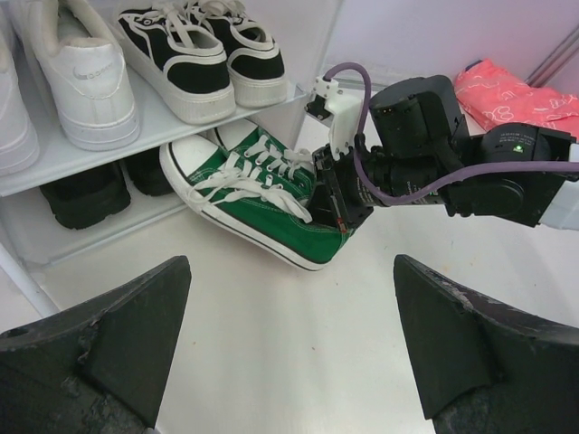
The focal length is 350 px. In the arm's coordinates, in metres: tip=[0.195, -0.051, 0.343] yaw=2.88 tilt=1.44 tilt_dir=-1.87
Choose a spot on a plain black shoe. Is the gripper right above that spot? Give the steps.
Plain black shoe: at (143, 166)
Going straight down, the gripper lands at: (221, 375)
Gap right in the picture ≈ -0.129 m
Gap up in the picture ≈ 0.235 m
Picture right, in the arm's axes = (cos(yaw), sin(yaw)) = (cos(2.88), sin(2.88)) = (-0.966, 0.259)
Picture up, in the arm's axes = (-sin(yaw), cos(yaw)) = (-0.259, -0.966)
Move = gap right × picture right + gap up × picture up = -0.129 × (-0.966, 0.259) + 0.235 × (-0.259, -0.966) = (0.064, -0.260) m
Goal = tip + move = (0.195, -0.051) + (0.064, -0.260) = (0.259, -0.311) m
Length of the move = √(0.064² + (-0.260)²) = 0.268 m
Lined up (within 0.02 m)? 0.268 ≥ 0.02, so no
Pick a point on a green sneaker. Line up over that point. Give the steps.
Green sneaker: at (254, 202)
Going straight down, the gripper lands at: (221, 375)
Gap right in the picture ≈ 0.013 m
Gap up in the picture ≈ 0.177 m
Picture right, in the arm's axes = (cos(yaw), sin(yaw)) = (cos(2.88), sin(2.88)) = (-0.966, 0.259)
Picture up, in the arm's axes = (-sin(yaw), cos(yaw)) = (-0.259, -0.966)
Move = gap right × picture right + gap up × picture up = 0.013 × (-0.966, 0.259) + 0.177 × (-0.259, -0.966) = (-0.058, -0.168) m
Goal = tip + move = (0.195, -0.051) + (-0.058, -0.168) = (0.137, -0.219) m
Length of the move = √((-0.058)² + (-0.168)²) = 0.178 m
Lined up before the move (within 0.02 m)? 0.178 ≥ 0.02, so no
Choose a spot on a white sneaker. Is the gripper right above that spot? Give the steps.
White sneaker: at (77, 50)
Going straight down, the gripper lands at: (221, 375)
Gap right in the picture ≈ -0.158 m
Gap up in the picture ≈ 0.204 m
Picture right, in the arm's axes = (cos(yaw), sin(yaw)) = (cos(2.88), sin(2.88)) = (-0.966, 0.259)
Picture up, in the arm's axes = (-sin(yaw), cos(yaw)) = (-0.259, -0.966)
Move = gap right × picture right + gap up × picture up = -0.158 × (-0.966, 0.259) + 0.204 × (-0.259, -0.966) = (0.100, -0.238) m
Goal = tip + move = (0.195, -0.051) + (0.100, -0.238) = (0.295, -0.289) m
Length of the move = √(0.100² + (-0.238)²) = 0.258 m
Lined up (within 0.02 m)? 0.258 ≥ 0.02, so no
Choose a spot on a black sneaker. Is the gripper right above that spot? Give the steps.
Black sneaker: at (87, 196)
Going straight down, the gripper lands at: (221, 375)
Gap right in the picture ≈ -0.182 m
Gap up in the picture ≈ 0.182 m
Picture right, in the arm's axes = (cos(yaw), sin(yaw)) = (cos(2.88), sin(2.88)) = (-0.966, 0.259)
Picture up, in the arm's axes = (-sin(yaw), cos(yaw)) = (-0.259, -0.966)
Move = gap right × picture right + gap up × picture up = -0.182 × (-0.966, 0.259) + 0.182 × (-0.259, -0.966) = (0.129, -0.223) m
Goal = tip + move = (0.195, -0.051) + (0.129, -0.223) = (0.324, -0.274) m
Length of the move = √(0.129² + (-0.223)²) = 0.258 m
Lined up (within 0.02 m)? 0.258 ≥ 0.02, so no
